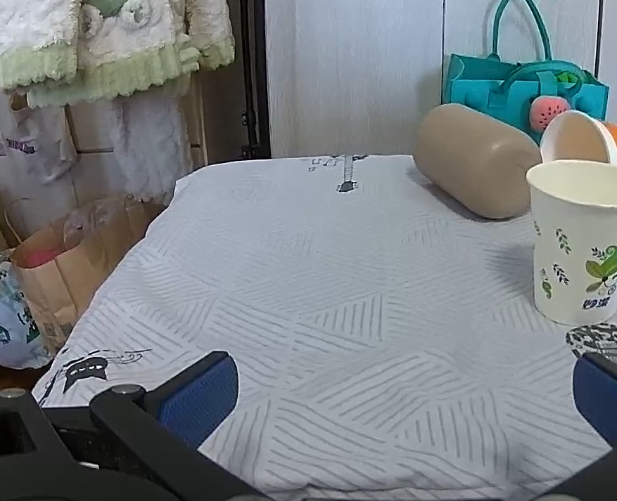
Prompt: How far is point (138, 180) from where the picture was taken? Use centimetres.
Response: About 106.8 centimetres.

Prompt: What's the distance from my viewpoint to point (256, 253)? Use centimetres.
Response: About 37.0 centimetres.

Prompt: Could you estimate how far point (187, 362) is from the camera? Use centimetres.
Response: About 26.4 centimetres.

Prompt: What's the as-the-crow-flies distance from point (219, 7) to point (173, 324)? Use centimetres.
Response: About 78.0 centimetres.

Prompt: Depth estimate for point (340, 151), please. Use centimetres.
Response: About 107.7 centimetres.

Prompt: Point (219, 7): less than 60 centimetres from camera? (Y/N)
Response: N.

